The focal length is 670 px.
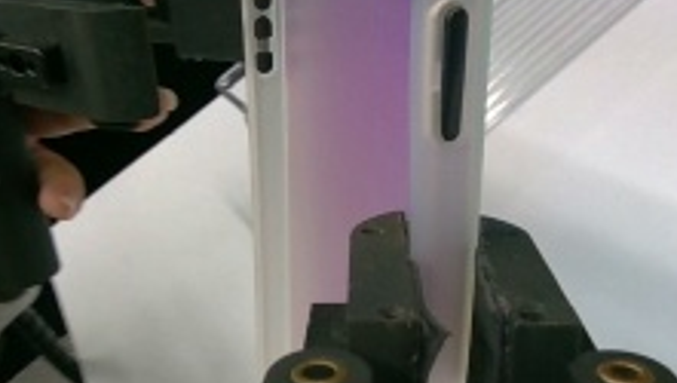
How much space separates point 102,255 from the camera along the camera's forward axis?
0.455 metres

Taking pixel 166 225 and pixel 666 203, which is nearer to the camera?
pixel 666 203

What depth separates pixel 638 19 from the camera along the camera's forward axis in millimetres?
353

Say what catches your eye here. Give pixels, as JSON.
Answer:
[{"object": "case", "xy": [335, 93]}]

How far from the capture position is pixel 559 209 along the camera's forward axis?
0.943 feet

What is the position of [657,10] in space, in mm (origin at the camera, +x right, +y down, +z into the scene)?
(170, -97, 350)

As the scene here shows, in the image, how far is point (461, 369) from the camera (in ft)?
0.284

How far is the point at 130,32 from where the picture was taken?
13.7 centimetres

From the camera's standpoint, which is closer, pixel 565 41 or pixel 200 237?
pixel 565 41

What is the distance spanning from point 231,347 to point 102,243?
17.9 centimetres

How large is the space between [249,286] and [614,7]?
0.254 metres

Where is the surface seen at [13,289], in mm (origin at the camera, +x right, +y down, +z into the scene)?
(-115, 35, 241)

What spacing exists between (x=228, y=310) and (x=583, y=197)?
187 millimetres

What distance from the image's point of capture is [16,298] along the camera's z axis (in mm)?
248

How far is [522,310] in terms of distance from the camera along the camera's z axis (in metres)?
0.075

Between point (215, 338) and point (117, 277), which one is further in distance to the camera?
point (117, 277)

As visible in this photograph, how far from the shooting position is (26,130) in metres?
0.223

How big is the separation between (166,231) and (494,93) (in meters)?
0.223
